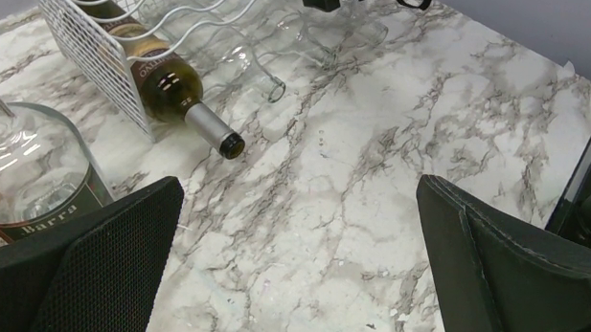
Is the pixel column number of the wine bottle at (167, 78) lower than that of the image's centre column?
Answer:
yes
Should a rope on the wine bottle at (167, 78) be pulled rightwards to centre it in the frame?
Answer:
yes
